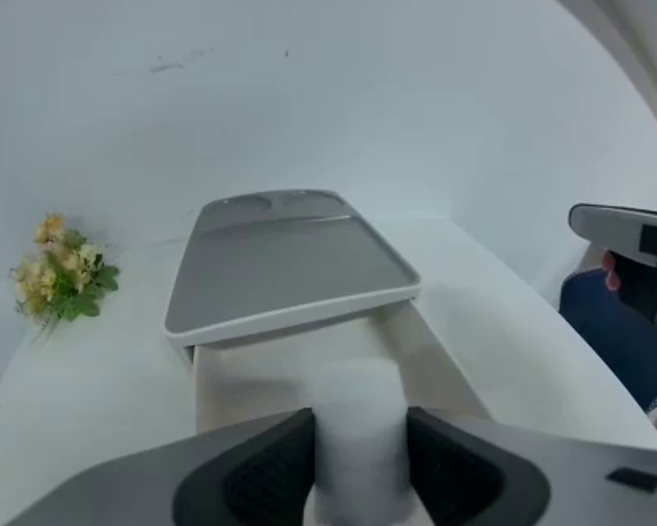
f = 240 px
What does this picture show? It shows a gripper with black fingers holding a white cylindrical object by an open, pale container on a white surface.
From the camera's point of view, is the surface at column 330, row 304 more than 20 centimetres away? no
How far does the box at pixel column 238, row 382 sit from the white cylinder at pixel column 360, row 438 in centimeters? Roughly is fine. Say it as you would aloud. fifteen centimetres
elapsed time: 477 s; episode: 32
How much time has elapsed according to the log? 477 s
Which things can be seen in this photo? A white cylindrical object, black gripper fingers, a pale container with a grey top, flowers, a white surface, a white wall, and part of a hand with a grey and black device.
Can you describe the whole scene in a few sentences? A gripper holds a white cylindrical object in front of an open, pale box-like container with a grey panel on top, all on a white surface. A bunch of yellow and cream flowers with green leaves lies to the left. On the right, part of a hand holds a grey and black device near something dark blue.
